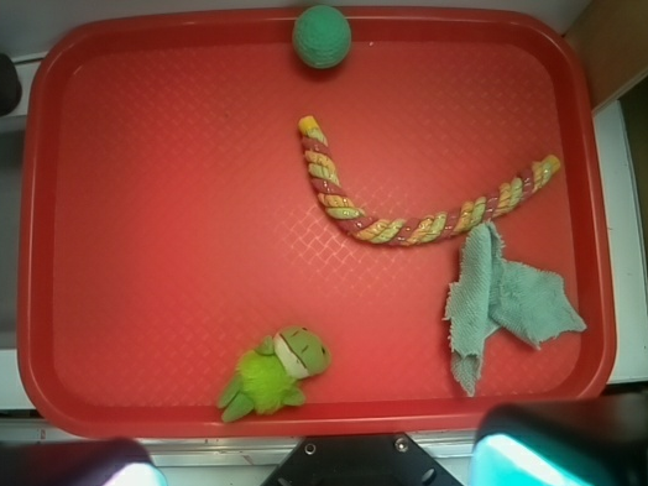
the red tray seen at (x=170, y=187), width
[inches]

10.8 inches

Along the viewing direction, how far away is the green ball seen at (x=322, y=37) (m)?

0.293 metres

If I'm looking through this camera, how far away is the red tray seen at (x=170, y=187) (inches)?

12.2 inches

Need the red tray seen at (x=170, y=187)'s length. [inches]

17.4 inches

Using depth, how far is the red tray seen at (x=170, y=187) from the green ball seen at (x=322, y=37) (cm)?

16.0 centimetres

